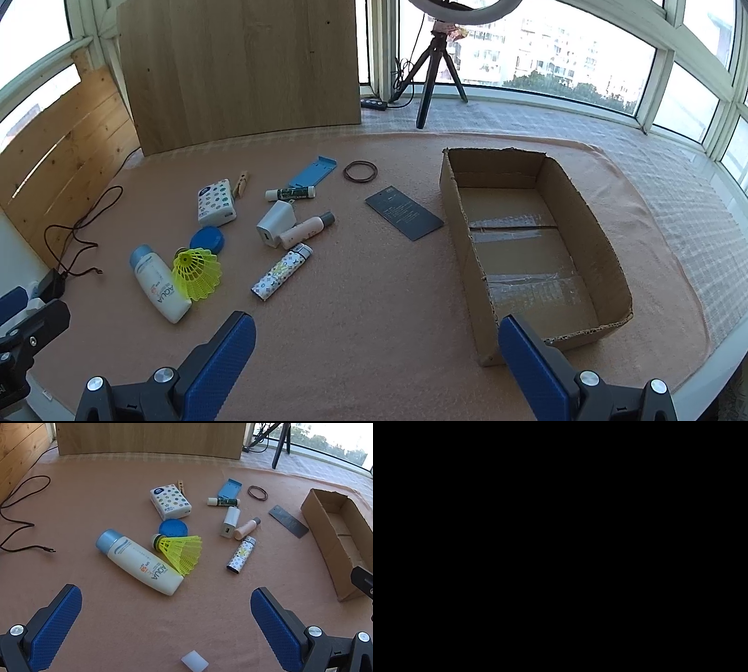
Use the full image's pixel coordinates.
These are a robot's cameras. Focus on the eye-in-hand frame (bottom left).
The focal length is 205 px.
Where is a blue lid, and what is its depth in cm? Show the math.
Pixel: (174, 528)
Edge pixels: (158, 528), (187, 528)
Size in the image = 187 − 158 = 29 px
Actual size ≈ 5.1 cm
Depth = focal length × actual size ÷ size in the image = 205 × 5.1 ÷ 29 = 36.1 cm
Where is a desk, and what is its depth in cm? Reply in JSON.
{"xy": [106, 618], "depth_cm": 25.7}
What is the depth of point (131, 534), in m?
0.36
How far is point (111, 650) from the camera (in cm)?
22.7
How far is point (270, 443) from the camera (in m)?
0.66
